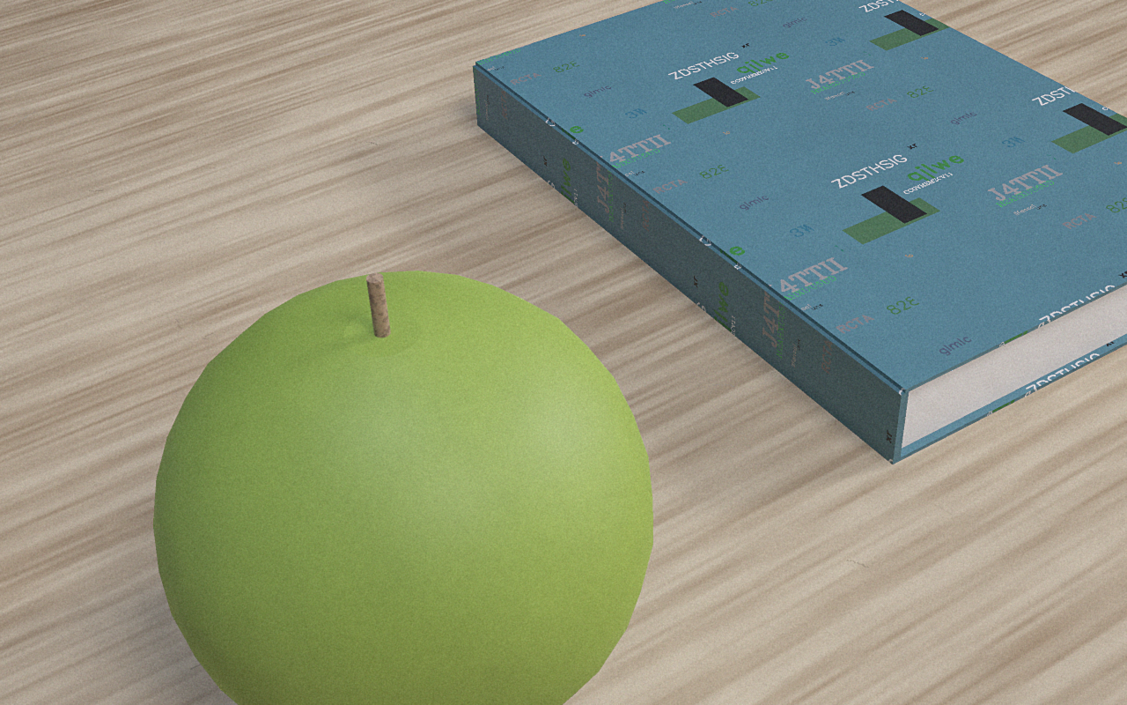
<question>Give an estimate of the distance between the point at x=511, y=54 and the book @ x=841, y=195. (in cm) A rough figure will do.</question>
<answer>approx. 11 cm</answer>
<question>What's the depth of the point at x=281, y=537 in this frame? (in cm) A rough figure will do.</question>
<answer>approx. 22 cm</answer>
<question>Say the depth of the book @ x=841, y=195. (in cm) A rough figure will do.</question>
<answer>approx. 36 cm</answer>
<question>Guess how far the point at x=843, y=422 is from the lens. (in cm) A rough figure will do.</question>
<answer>approx. 32 cm</answer>
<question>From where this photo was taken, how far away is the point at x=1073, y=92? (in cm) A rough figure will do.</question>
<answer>approx. 39 cm</answer>
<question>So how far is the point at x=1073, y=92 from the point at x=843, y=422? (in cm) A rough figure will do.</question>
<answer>approx. 13 cm</answer>
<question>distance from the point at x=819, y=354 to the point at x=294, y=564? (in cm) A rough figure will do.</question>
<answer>approx. 14 cm</answer>
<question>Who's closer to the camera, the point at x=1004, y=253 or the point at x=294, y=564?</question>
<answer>the point at x=294, y=564</answer>
